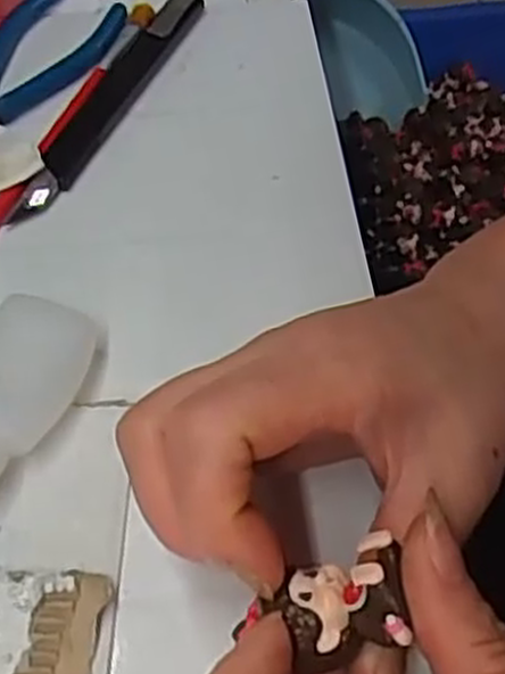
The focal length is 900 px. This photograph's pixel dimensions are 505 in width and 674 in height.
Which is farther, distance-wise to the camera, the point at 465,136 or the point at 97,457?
the point at 465,136

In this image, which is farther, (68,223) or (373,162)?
(373,162)

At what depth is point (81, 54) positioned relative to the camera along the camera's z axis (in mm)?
378

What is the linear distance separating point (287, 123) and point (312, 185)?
3.1cm

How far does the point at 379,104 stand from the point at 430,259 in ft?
0.59

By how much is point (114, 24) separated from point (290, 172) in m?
0.11

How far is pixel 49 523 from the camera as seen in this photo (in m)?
0.28

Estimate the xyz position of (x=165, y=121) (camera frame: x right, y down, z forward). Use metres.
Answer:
(-0.036, -0.089, 0.365)

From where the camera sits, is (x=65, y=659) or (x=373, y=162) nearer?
(x=65, y=659)

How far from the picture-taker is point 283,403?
0.702 ft

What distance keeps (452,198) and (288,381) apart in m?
0.59

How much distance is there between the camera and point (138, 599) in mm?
268

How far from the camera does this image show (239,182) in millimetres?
354

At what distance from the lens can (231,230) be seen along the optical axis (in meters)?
0.34

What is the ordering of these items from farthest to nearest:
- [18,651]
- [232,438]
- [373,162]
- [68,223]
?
1. [373,162]
2. [68,223]
3. [18,651]
4. [232,438]

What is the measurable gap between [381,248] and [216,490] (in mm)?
571

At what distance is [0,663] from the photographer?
0.25 meters

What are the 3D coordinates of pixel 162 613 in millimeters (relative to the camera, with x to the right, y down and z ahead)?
(-26, 79, 267)

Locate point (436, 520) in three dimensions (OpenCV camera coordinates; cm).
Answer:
(4.1, 4.1, 21.1)

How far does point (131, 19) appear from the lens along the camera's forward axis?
1.294 ft

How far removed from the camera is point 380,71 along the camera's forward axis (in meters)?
0.84

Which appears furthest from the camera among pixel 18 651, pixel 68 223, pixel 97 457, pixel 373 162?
pixel 373 162
